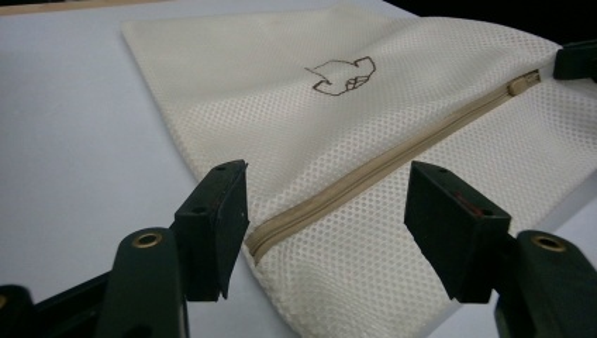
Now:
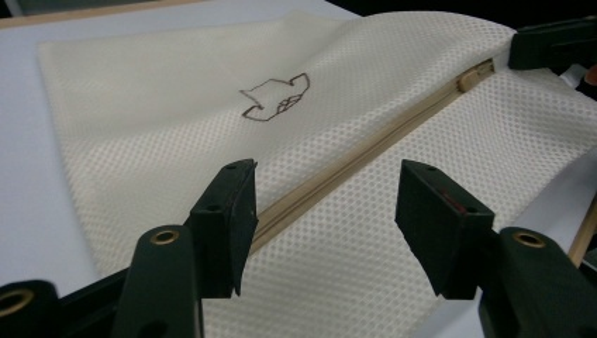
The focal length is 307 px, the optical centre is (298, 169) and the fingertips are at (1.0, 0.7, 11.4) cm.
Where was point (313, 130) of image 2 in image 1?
[384, 109]
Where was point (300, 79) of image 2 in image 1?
[365, 62]
